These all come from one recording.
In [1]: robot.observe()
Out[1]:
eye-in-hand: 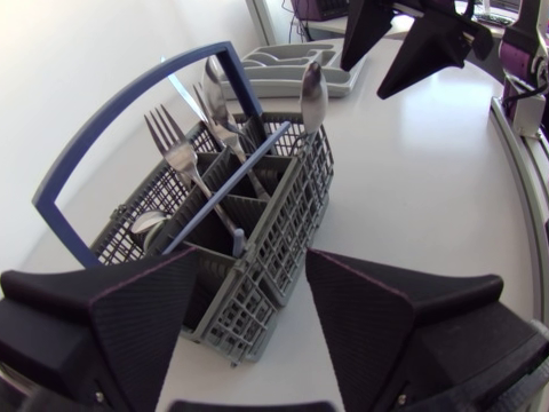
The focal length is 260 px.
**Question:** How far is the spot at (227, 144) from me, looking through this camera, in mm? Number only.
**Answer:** 231

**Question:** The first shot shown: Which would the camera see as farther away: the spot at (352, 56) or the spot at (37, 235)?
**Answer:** spot at (37, 235)

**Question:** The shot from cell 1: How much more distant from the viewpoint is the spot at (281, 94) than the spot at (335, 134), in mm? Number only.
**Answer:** 127

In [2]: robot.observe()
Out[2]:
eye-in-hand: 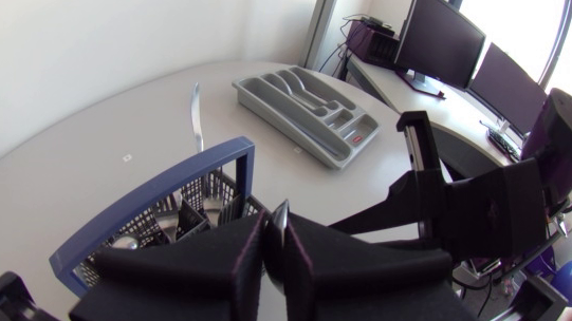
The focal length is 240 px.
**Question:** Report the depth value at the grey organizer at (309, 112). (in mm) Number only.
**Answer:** 589

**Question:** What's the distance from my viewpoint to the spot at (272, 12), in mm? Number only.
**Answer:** 891

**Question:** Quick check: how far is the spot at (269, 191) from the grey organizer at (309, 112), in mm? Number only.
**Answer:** 244

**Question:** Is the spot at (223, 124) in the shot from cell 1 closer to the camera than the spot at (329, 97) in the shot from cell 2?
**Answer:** yes

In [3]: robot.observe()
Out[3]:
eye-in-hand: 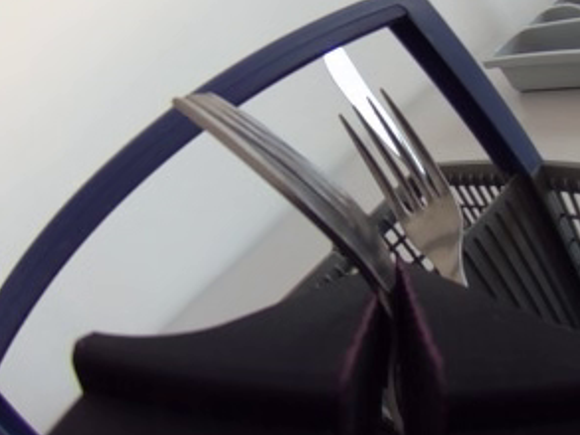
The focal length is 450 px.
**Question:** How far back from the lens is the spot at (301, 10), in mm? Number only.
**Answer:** 680

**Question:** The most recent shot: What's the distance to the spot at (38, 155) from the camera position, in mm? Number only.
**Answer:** 599

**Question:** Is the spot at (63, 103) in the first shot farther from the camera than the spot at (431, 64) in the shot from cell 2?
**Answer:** no

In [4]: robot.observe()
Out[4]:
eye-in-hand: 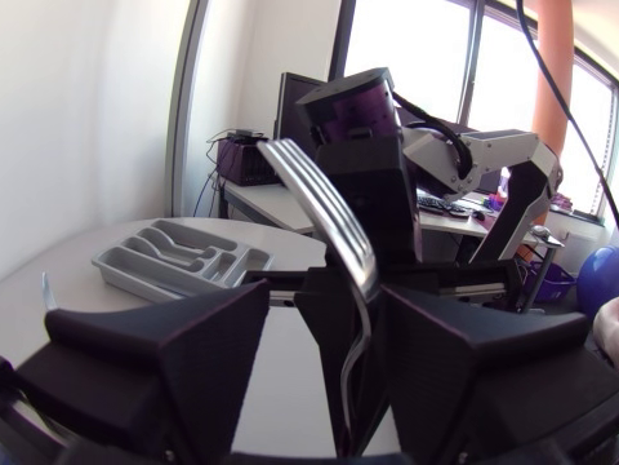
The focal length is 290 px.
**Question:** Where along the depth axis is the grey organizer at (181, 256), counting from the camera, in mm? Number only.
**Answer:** 694

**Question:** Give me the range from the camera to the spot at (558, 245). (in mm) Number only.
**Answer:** 1239

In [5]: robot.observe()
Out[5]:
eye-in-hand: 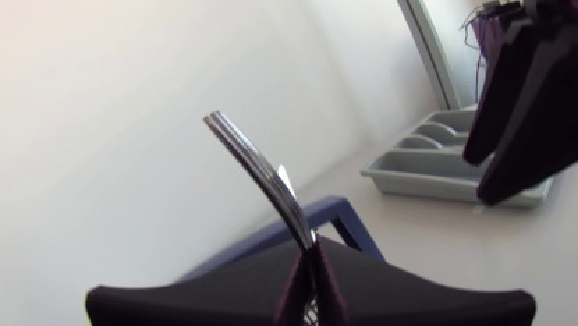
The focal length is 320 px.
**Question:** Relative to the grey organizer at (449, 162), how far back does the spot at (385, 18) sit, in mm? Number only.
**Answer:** 540

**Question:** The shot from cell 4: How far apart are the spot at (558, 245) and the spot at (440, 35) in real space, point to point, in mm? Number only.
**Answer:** 1887

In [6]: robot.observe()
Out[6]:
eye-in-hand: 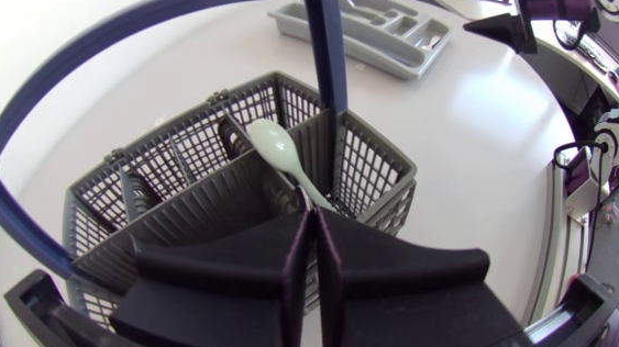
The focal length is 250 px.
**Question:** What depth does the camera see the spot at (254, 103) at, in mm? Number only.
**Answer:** 242

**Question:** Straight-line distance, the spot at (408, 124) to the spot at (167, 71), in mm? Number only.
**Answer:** 507

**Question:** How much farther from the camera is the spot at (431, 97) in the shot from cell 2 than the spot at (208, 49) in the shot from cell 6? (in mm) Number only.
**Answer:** 672

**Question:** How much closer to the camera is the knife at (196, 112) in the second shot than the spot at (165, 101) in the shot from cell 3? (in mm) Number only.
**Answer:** 360

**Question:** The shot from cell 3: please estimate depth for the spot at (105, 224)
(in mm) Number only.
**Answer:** 642

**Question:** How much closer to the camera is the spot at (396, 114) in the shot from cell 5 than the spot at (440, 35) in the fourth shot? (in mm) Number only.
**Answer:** 814

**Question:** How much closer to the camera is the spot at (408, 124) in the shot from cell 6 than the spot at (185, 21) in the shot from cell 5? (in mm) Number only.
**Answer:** 343

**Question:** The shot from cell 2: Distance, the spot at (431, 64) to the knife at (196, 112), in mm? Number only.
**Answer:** 1297

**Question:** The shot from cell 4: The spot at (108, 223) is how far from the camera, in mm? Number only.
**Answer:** 861

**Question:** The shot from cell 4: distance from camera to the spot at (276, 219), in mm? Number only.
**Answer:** 1067

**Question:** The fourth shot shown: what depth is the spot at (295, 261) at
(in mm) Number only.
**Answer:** 784

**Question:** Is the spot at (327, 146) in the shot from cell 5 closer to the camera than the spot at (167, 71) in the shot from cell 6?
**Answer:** no

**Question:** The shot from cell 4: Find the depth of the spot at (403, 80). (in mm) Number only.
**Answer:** 2033

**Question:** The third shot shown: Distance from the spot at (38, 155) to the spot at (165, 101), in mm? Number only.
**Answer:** 217

